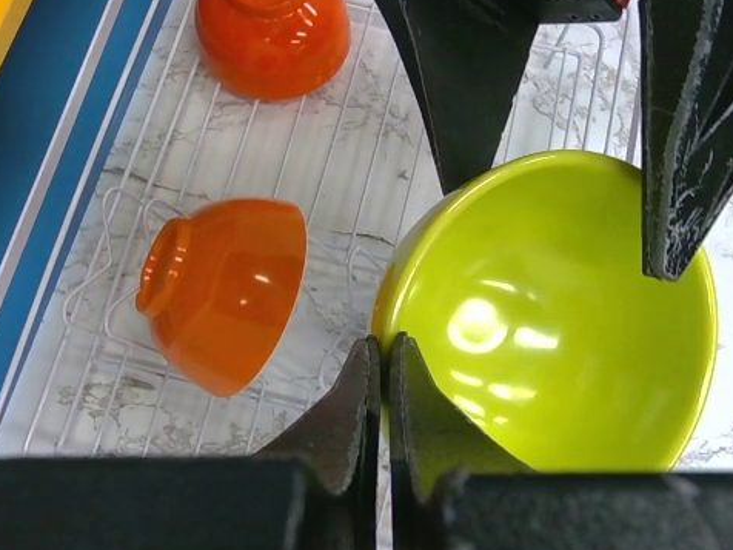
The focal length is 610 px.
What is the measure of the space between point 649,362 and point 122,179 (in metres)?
0.345

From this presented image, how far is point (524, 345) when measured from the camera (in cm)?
19.7

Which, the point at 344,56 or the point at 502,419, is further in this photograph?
the point at 344,56

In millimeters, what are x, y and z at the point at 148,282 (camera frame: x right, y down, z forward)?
(-116, 4, 326)

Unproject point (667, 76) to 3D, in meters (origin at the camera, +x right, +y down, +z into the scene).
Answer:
(0.069, -0.045, 0.134)

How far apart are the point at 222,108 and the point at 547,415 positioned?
13.64 inches

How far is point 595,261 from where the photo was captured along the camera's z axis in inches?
7.35

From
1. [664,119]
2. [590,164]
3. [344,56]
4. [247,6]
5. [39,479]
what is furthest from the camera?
[344,56]

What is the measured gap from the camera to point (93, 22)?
0.452m

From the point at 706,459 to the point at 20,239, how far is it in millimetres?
445

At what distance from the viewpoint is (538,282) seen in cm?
19.3

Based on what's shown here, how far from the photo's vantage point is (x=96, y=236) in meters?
0.425

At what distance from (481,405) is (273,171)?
0.291 metres

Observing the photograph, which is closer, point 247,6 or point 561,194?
point 561,194

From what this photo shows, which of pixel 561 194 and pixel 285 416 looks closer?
pixel 561 194

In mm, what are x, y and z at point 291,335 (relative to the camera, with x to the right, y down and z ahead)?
(-50, 41, 413)

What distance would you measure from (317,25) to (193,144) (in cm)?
12.4

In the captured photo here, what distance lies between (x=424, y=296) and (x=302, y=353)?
243mm

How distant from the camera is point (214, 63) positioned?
16.38 inches

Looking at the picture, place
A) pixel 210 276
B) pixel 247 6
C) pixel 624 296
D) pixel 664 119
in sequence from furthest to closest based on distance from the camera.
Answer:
pixel 247 6
pixel 210 276
pixel 624 296
pixel 664 119

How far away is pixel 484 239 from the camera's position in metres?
0.181

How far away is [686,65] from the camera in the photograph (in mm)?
130

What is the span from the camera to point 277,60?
402 mm
